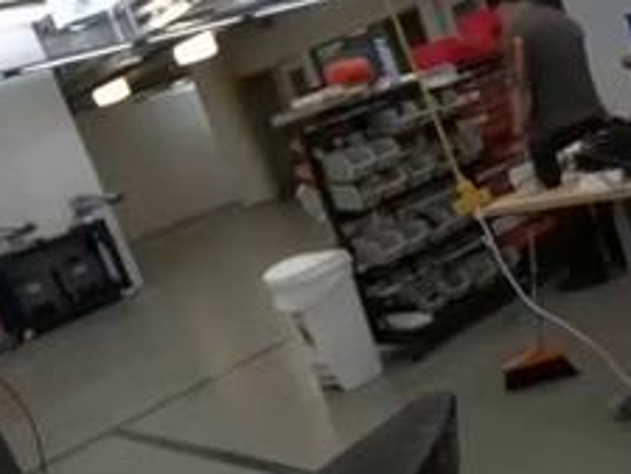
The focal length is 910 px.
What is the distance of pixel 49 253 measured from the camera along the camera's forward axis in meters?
5.618

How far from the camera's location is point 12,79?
223.84 inches

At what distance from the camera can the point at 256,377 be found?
470.0cm

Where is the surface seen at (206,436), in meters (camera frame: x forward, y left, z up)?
(4.073, 0.443, -0.858)

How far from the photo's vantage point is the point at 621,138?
2770 mm

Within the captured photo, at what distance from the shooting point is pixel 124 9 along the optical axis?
5.748 m

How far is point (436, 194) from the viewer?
4250 millimetres

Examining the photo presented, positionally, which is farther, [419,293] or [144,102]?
[144,102]

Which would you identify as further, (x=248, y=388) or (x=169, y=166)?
(x=169, y=166)

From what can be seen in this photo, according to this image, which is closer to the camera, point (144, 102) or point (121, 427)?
point (121, 427)

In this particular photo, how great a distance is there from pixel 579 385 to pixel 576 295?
104.2 centimetres

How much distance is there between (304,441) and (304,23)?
297.4 centimetres

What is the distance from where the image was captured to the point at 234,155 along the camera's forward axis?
5827mm

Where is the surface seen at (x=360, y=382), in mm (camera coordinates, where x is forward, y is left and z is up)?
(4070, -212, -646)

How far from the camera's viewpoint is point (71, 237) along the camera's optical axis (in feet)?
18.562

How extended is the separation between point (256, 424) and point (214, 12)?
9.055 ft

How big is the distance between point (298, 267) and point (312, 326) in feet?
0.863
